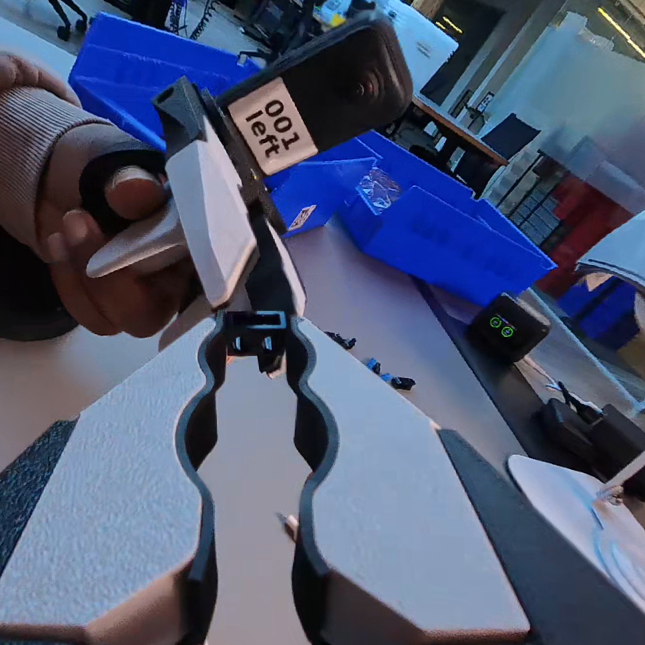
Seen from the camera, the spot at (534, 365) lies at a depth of 71.1 cm.
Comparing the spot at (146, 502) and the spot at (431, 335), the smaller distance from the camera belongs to the spot at (146, 502).
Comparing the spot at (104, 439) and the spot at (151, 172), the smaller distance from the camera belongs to the spot at (104, 439).
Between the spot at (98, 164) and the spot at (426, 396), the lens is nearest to the spot at (98, 164).
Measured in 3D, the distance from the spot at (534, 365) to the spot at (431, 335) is 18.0 cm.
